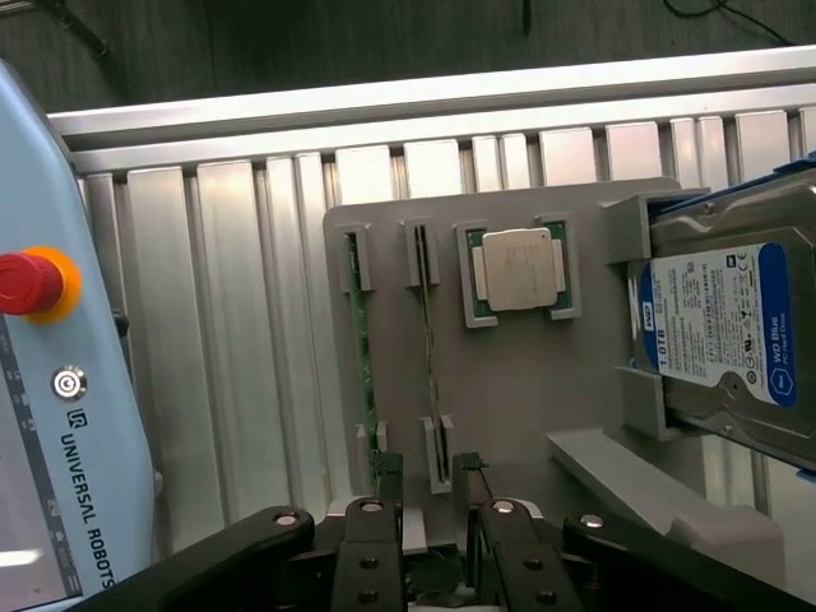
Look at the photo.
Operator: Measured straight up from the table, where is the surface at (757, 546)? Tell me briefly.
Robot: Its height is 13.8 cm.
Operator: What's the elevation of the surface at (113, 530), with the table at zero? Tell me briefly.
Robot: It's 3.8 cm up.
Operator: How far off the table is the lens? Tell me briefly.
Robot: The camera is at 28.8 cm.
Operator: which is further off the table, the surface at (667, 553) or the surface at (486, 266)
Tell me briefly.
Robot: The surface at (667, 553) is higher.
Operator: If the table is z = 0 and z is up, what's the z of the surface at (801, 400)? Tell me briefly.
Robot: Its height is 12.1 cm.
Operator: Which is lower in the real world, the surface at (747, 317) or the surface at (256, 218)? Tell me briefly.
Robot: It's the surface at (256, 218).
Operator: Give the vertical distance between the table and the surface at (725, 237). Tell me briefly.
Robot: It's 9.3 cm up.
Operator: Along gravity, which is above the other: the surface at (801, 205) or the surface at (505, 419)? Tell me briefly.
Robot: The surface at (801, 205) is higher.
